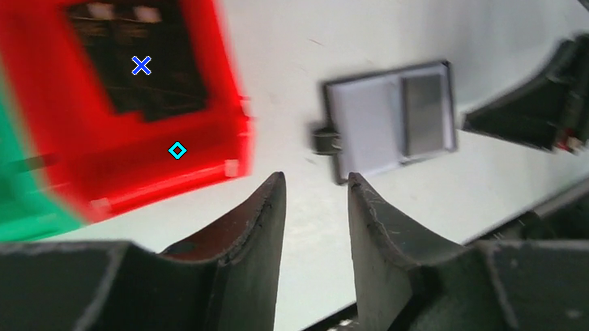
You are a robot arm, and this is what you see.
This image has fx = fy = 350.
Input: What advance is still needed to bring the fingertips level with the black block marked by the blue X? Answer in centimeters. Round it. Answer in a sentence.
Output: Depth-wise, along the approach, the black block marked by the blue X lies in front of the fingers by 13 centimetres.
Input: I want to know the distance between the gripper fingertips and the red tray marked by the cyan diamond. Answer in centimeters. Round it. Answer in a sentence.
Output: The gap from the gripper tips to the red tray marked by the cyan diamond is around 17 centimetres.
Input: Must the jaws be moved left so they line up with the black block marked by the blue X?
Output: Yes
